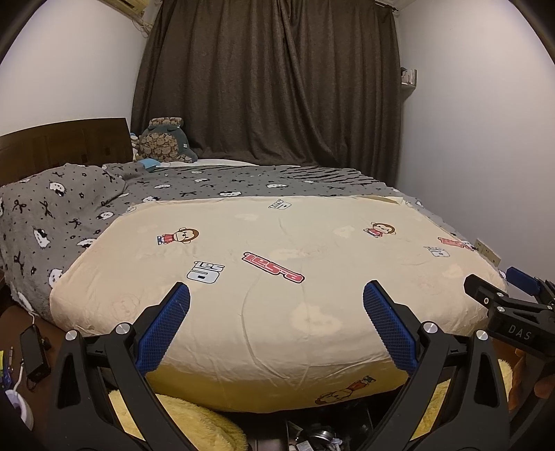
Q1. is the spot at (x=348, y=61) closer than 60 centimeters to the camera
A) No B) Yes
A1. A) No

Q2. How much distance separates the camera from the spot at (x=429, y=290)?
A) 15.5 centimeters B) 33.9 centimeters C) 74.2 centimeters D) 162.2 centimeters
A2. B) 33.9 centimeters

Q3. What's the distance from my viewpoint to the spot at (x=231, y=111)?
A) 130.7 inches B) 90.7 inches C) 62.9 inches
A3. C) 62.9 inches

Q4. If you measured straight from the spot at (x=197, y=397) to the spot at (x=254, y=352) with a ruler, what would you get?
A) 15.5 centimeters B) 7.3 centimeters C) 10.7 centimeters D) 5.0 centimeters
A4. A) 15.5 centimeters

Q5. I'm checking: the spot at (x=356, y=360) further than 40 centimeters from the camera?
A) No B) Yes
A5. A) No

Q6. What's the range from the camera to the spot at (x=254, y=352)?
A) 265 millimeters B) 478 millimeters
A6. A) 265 millimeters

